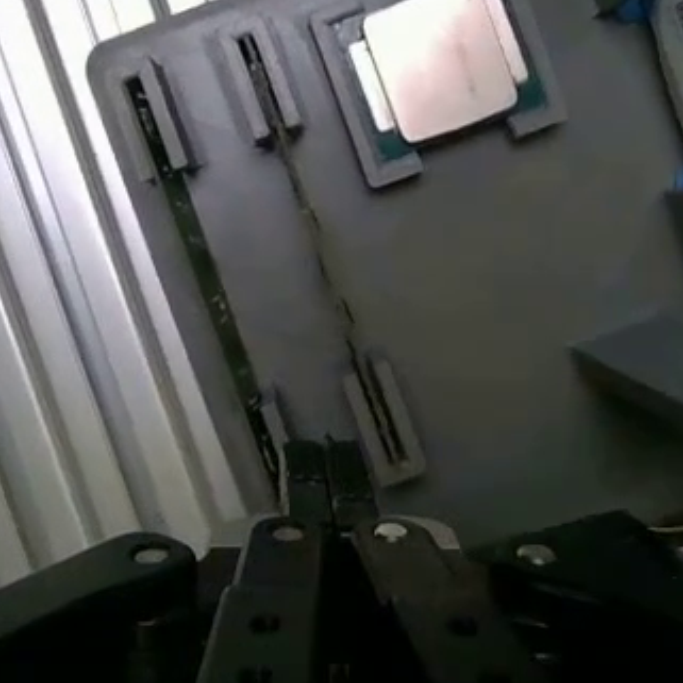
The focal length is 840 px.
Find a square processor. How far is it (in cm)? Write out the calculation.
Position in the image: (441, 45)
Opposite edges: (381, 83), (513, 35)
Apparent span = √((513 - 381)² + (83 - 35)²) = 140 px
Physical span ≈ 4.3 cm
Depth = focal length × physical span / apparent span = 840 × 4.3 / 140 = 25.8 cm
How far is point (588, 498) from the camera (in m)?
0.27
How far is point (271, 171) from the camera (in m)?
0.27
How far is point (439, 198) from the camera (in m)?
0.27
